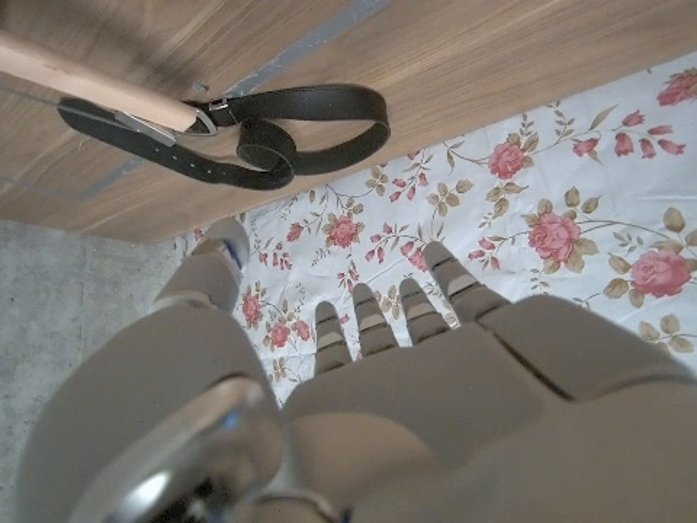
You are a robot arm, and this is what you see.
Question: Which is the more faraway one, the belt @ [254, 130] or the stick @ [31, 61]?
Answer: the belt

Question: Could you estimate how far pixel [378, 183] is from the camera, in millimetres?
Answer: 587 millimetres

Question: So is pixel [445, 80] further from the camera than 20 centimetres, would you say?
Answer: yes

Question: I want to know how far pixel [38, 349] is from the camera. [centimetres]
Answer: 68.7 centimetres

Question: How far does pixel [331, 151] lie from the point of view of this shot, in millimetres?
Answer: 502 millimetres

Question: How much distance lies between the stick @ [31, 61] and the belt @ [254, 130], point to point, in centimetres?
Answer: 21.4 centimetres

